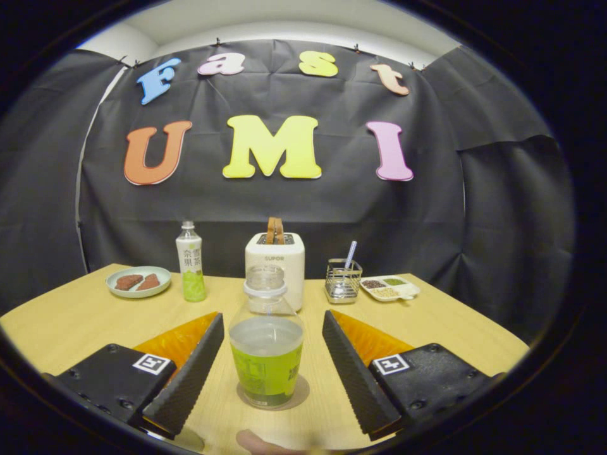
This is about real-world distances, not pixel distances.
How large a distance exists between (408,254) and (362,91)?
2.695 feet

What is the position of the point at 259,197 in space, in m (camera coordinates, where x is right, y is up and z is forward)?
(-0.142, 0.114, 0.652)

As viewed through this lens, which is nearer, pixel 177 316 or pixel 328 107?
pixel 177 316

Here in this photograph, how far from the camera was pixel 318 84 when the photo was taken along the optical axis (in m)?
0.66

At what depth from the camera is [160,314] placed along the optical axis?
1.058ft

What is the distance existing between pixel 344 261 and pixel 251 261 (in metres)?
0.27

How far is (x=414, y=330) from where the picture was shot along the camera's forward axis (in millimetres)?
321

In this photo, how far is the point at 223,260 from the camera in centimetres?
64.3

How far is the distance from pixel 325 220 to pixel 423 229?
0.42m

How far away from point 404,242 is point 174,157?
942mm

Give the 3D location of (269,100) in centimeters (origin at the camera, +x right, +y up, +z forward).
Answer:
(-10.9, 56.5, 63.3)

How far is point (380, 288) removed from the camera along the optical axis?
0.52m

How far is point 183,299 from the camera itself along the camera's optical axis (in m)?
0.41

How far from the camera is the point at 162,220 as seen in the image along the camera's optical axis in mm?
601

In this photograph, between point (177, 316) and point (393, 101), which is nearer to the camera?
point (177, 316)

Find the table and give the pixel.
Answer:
(68, 322)

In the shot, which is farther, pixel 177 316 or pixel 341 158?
pixel 341 158

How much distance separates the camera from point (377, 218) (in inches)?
27.65
